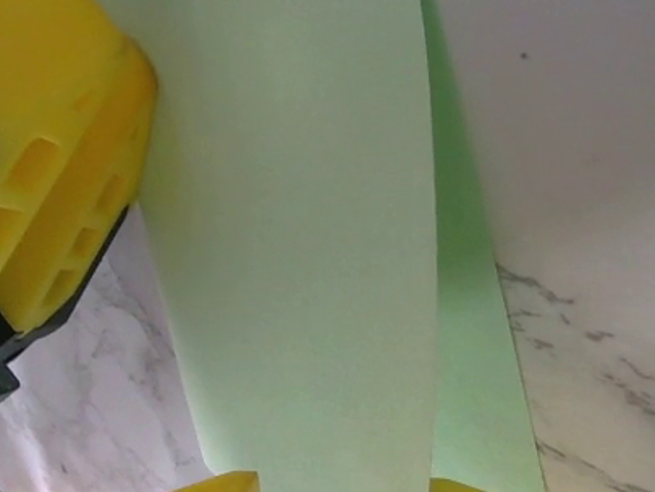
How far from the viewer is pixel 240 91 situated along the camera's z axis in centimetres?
11.3

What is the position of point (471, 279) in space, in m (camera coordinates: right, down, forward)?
(0.020, 0.005, 0.089)

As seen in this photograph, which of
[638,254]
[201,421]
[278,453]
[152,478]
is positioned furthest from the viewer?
[152,478]

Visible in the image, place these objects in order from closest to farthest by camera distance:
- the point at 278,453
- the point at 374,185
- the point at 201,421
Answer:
the point at 374,185
the point at 278,453
the point at 201,421

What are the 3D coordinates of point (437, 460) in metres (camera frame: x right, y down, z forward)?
(0.019, 0.036, 0.107)

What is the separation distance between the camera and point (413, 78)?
85mm

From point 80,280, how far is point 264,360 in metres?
0.048

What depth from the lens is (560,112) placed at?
0.072 m

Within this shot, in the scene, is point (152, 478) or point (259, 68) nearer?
point (259, 68)

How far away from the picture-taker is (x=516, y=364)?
8.8 cm

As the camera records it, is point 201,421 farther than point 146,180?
Yes

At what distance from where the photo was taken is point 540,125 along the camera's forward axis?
7.4 centimetres

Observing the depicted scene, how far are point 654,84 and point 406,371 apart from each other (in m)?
0.059

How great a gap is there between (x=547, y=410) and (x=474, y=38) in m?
0.050

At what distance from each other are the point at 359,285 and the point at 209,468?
0.101m

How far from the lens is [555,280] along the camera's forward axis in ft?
0.260

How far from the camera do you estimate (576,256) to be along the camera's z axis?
0.249 ft

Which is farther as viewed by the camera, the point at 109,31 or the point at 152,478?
the point at 152,478

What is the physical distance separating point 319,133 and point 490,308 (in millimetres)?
38

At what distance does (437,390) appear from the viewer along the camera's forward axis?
0.101 m

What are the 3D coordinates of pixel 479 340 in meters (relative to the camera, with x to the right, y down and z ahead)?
(0.022, 0.014, 0.091)

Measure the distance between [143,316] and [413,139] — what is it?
0.116 metres

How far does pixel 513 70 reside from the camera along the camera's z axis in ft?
0.244
